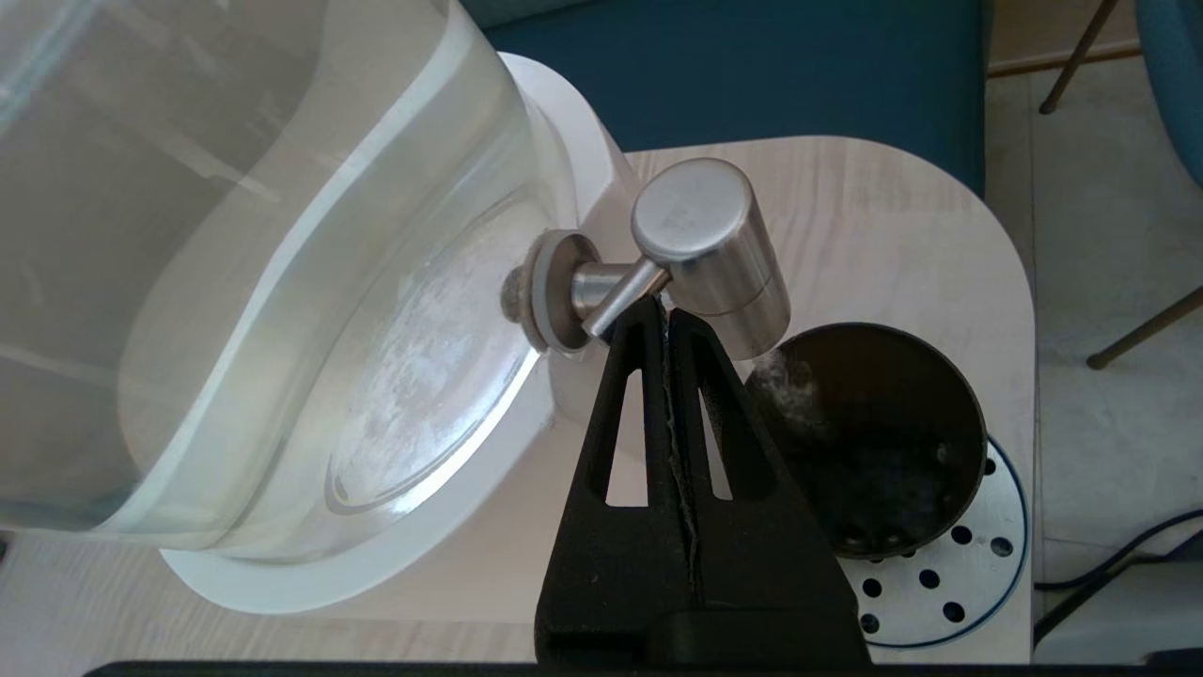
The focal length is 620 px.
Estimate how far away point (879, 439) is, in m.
0.20
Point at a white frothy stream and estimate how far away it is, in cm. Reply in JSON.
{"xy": [788, 385], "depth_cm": 21.1}
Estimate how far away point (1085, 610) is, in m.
0.64
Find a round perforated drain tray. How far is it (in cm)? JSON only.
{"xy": [950, 583], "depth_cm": 26.2}
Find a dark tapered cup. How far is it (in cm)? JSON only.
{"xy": [893, 441], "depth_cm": 19.4}
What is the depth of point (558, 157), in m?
0.18
